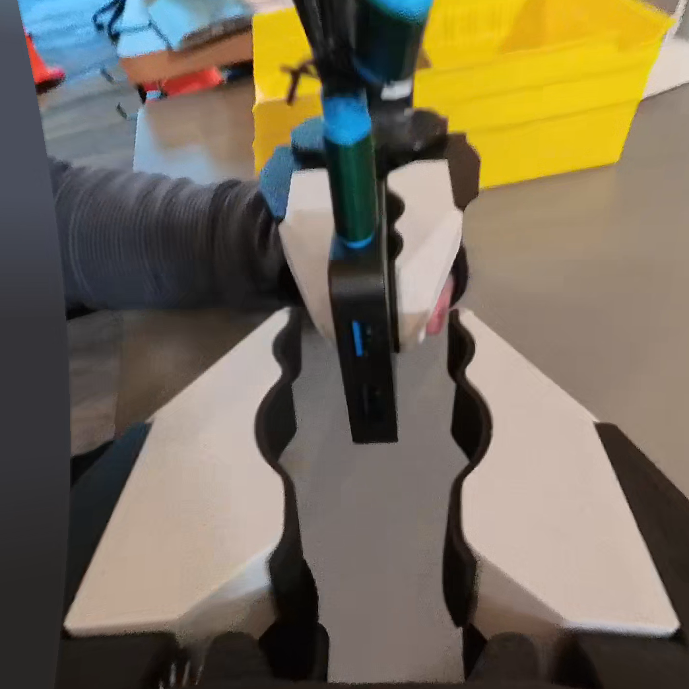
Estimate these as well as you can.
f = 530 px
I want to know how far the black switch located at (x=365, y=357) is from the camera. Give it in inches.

5.5

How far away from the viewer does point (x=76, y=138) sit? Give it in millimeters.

2657

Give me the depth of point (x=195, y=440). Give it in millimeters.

92

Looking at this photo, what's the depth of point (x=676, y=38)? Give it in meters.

0.560

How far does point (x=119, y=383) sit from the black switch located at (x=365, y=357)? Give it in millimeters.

247

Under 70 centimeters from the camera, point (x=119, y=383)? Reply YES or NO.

YES

